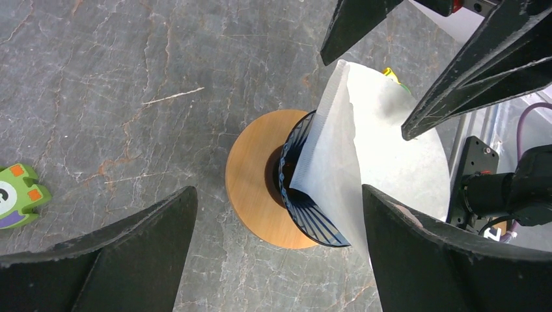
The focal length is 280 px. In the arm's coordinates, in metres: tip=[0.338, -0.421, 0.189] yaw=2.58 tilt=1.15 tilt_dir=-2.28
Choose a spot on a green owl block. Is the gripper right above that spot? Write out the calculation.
Green owl block: pixel (23, 194)
Going straight down, the gripper lands at: (245, 203)
Offset right in the picture ~ -0.174 m
Offset up in the picture ~ 0.008 m
Picture right, in the arm's axes = (cos(yaw), sin(yaw)) = (cos(2.58), sin(2.58)) = (-0.846, 0.533)
Picture up, in the arm's axes = (-sin(yaw), cos(yaw)) = (-0.533, -0.846)
Move = offset right * picture right + offset up * picture up = -0.174 * (-0.846, 0.533) + 0.008 * (-0.533, -0.846) = (0.143, -0.100) m
New position = tip + move = (0.338, -0.421) + (0.143, -0.100) = (0.481, -0.521) m
Length of the move = sqrt(0.143**2 + (-0.100)**2) = 0.174 m
Lined up (within 0.02 m)? 0.174 >= 0.02, so no
